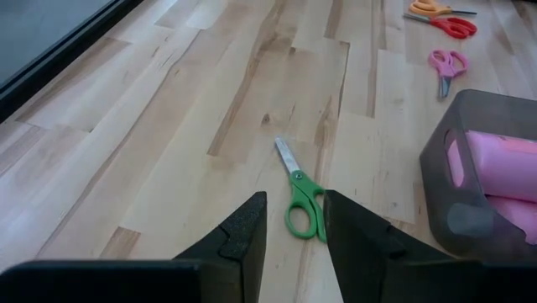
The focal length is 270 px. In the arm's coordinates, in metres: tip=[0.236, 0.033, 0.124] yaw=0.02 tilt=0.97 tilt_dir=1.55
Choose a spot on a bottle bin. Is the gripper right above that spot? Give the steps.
Bottle bin: at (436, 159)
Spot straight below the gripper: (274, 276)
Error right in the picture: about 0.158 m
Error up in the picture: about 0.101 m
Picture right, in the arm's axes = (cos(yaw), sin(yaw)) = (cos(0.02), sin(0.02)) = (1.000, 0.020)
Picture up, in the arm's axes = (-sin(yaw), cos(yaw)) = (-0.020, 1.000)
Move = error right * picture right + error up * picture up = 0.158 * (1.000, 0.020) + 0.101 * (-0.020, 1.000) = (0.156, 0.104) m
Goal = tip + move = (0.236, 0.033) + (0.156, 0.104) = (0.392, 0.137) m
Distance to move = sqrt(0.156^2 + 0.104^2) = 0.187 m
Lined up (within 0.02 m)? 0.187 >= 0.02, so no
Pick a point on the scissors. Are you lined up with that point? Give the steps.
Scissors: at (302, 202)
Spot straight below the gripper: (274, 276)
Error right in the picture: about 0.026 m
Error up in the picture: about 0.066 m
Picture right, in the arm's axes = (cos(yaw), sin(yaw)) = (cos(0.02), sin(0.02)) = (1.000, 0.020)
Picture up, in the arm's axes = (-sin(yaw), cos(yaw)) = (-0.020, 1.000)
Move = error right * picture right + error up * picture up = 0.026 * (1.000, 0.020) + 0.066 * (-0.020, 1.000) = (0.025, 0.067) m
Goal = tip + move = (0.236, 0.033) + (0.025, 0.067) = (0.261, 0.100) m
Distance to move = sqrt(0.025^2 + 0.067^2) = 0.072 m
Lined up (within 0.02 m)? 0.072 >= 0.02, so no
